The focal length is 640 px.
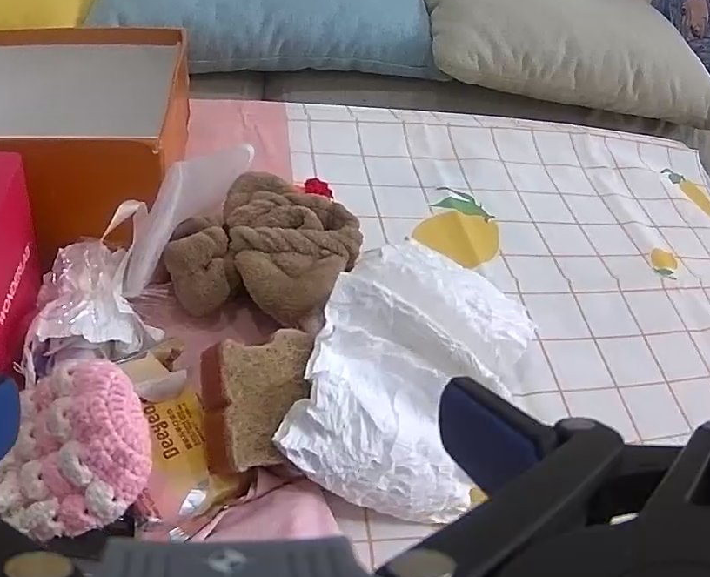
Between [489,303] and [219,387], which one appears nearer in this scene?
[219,387]

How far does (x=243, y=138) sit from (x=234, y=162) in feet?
0.527

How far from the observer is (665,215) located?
2.060 feet

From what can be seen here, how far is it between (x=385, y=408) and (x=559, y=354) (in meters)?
0.185

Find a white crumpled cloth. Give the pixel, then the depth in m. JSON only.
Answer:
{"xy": [402, 365], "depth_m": 0.345}

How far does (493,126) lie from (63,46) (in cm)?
44.2

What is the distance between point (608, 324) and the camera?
49.0 centimetres

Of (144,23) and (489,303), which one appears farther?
(144,23)

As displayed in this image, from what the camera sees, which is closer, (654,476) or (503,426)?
(654,476)

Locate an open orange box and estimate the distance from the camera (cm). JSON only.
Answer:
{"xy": [104, 179], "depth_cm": 38.1}

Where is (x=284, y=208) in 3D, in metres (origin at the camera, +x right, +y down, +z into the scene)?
(-0.047, -0.054, 0.437)

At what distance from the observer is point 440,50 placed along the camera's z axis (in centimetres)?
71.4

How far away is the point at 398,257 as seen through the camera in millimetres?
422

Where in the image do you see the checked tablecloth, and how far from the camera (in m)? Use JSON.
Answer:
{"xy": [590, 197], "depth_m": 0.628}

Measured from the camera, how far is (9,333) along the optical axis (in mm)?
338

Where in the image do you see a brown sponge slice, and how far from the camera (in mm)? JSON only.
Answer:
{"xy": [246, 400], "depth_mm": 308}

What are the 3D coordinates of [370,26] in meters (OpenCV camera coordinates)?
(0.025, -0.296, 0.706)

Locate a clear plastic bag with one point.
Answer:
(89, 305)

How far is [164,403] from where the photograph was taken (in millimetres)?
325

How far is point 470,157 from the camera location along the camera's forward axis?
643 millimetres

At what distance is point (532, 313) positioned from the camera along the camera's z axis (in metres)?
0.486

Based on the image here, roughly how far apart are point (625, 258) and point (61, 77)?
538 mm
